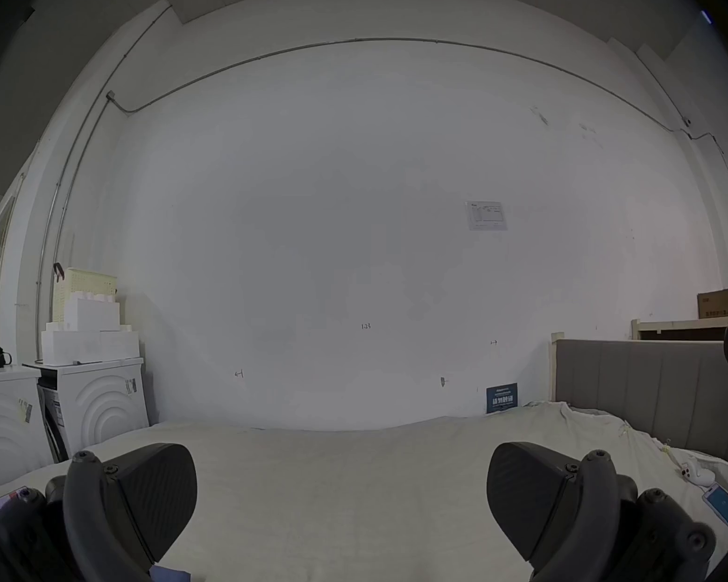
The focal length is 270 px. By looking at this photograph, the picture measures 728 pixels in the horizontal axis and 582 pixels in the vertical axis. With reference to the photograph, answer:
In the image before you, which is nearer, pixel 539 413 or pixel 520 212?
pixel 539 413

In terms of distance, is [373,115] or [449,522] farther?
[373,115]

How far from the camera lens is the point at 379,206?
127.7 cm

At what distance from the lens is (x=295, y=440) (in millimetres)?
921

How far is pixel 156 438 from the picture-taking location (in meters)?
0.761

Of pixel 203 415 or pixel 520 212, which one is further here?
pixel 520 212

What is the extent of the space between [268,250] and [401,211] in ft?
2.250

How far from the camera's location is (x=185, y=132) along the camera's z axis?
1415 mm

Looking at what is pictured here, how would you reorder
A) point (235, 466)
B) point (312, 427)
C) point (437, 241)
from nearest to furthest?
point (235, 466), point (312, 427), point (437, 241)

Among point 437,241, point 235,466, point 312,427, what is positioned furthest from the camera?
point 437,241

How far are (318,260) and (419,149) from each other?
83.6cm

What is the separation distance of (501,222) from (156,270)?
6.480 ft

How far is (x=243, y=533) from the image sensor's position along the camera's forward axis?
356 millimetres

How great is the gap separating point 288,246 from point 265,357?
0.555 metres

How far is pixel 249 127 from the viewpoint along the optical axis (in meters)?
1.382

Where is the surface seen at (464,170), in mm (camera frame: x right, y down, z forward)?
(555, -668, 1305)

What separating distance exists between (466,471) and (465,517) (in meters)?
0.213

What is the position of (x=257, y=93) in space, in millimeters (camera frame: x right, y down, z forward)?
(-702, -1422, 1436)

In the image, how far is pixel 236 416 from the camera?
1126 millimetres

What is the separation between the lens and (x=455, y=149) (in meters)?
1.325

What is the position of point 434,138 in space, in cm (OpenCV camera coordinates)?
(41.3, -87.7, 133.6)

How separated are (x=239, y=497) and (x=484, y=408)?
3.635ft

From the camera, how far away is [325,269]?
1234 millimetres
